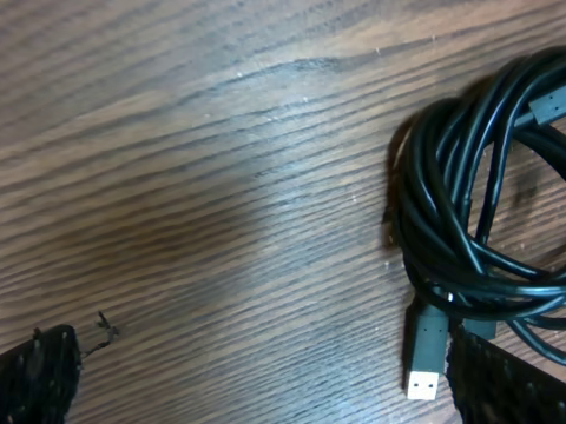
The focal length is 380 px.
The distance from the camera to the point at column 433, row 362 is 156 mm.
The point at column 25, row 166 lies at roughly 133 mm from the camera.
The real-world distance between the point at column 322, row 160 and the point at column 364, row 292 is approximately 56 mm.
